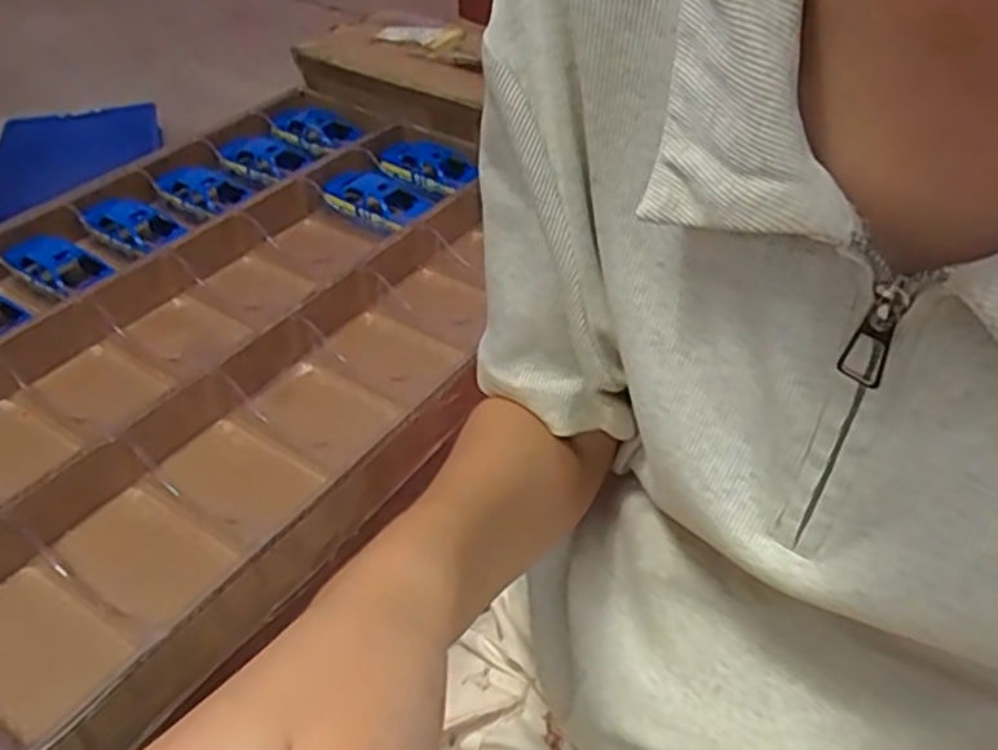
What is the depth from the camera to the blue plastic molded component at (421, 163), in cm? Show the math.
Edge pixels: (386, 147), (471, 181)
True span across the line of sight ~ 9.7 cm
Apparent span = sqrt((471 - 386)**2 + (181 - 147)**2) = 92 px
Focal length ~ 820 px
Depth = focal length * true span / apparent span = 820 * 9.7 / 92 = 86.5 cm
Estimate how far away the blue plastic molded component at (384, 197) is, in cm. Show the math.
Edge pixels: (328, 179), (420, 216)
True span across the line of sight ~ 9.9 cm
Apparent span = sqrt((420 - 328)**2 + (216 - 179)**2) = 99 px
Depth = focal length * true span / apparent span = 820 * 9.9 / 99 = 82.0 cm
